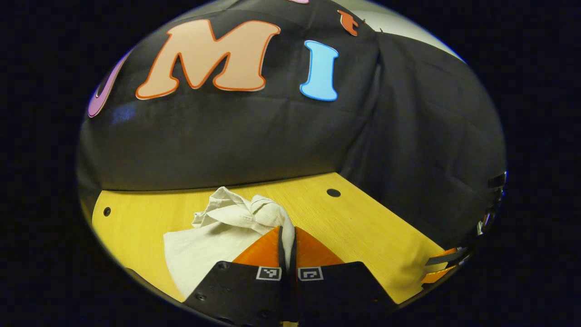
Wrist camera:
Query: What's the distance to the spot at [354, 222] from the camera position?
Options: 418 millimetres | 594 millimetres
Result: 418 millimetres
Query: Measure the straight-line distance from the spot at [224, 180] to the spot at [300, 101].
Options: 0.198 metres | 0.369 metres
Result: 0.369 metres
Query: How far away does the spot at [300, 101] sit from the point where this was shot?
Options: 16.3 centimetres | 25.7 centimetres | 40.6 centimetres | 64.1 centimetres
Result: 40.6 centimetres
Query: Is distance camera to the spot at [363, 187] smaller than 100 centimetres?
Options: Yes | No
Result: Yes
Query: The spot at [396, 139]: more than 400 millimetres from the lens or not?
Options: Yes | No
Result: Yes
